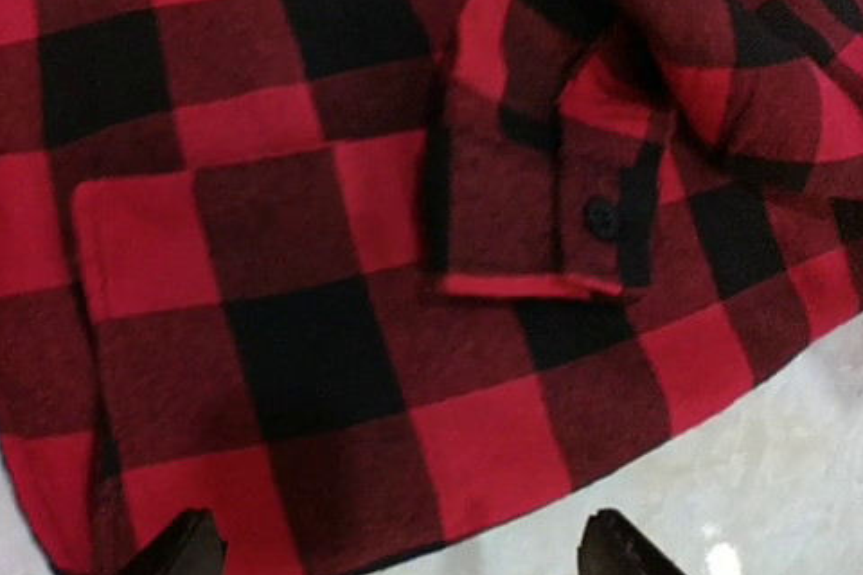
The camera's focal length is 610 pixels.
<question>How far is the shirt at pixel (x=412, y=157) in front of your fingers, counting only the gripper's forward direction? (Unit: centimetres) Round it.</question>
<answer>Estimated 11cm.</answer>
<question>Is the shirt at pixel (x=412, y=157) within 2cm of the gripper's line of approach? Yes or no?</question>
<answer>No.</answer>
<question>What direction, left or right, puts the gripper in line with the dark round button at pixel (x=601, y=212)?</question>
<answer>For the dark round button at pixel (x=601, y=212), it's right.</answer>
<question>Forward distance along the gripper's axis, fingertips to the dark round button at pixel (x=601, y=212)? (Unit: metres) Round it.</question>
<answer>Approximately 0.09m.</answer>
